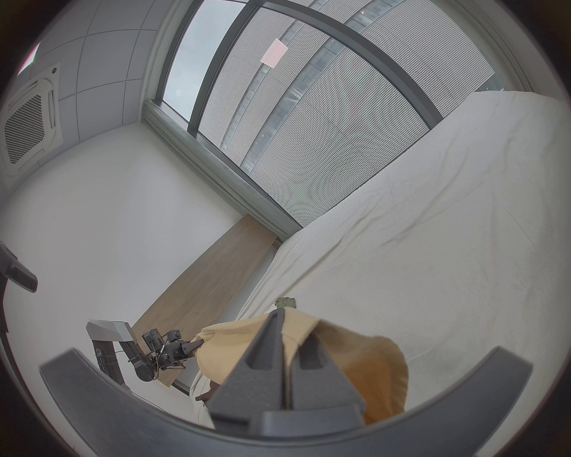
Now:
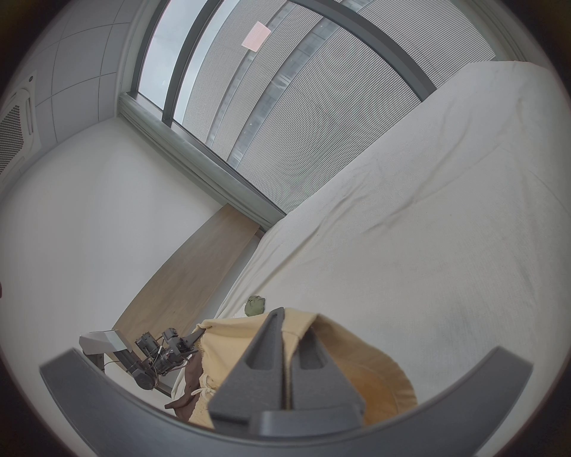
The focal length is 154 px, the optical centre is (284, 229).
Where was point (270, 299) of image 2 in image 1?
[299, 299]
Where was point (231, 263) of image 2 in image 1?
[251, 270]
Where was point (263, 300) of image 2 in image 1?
[293, 300]
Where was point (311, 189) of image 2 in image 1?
[327, 205]
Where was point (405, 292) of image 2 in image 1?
[410, 283]
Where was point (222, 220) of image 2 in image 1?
[242, 229]
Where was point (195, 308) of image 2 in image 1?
[217, 310]
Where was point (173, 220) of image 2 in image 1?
[197, 226]
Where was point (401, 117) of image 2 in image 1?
[411, 142]
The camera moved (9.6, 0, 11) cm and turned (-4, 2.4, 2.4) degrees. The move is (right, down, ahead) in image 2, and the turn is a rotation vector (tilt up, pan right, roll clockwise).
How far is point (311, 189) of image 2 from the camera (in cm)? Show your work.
Same point in image 1: (327, 205)
Lens distortion: small
Corrected for the turn = (327, 205) rotated by (4, -2.4, -2.4) degrees = (319, 193)
Parallax in x = 319 − 311 = 8 px, too small to triangulate
Depth by eye ≈ 117.7 cm
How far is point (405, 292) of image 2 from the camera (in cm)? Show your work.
Same point in image 1: (410, 283)
Lens distortion: too large to triangulate
Depth by eye ≈ 16.3 cm
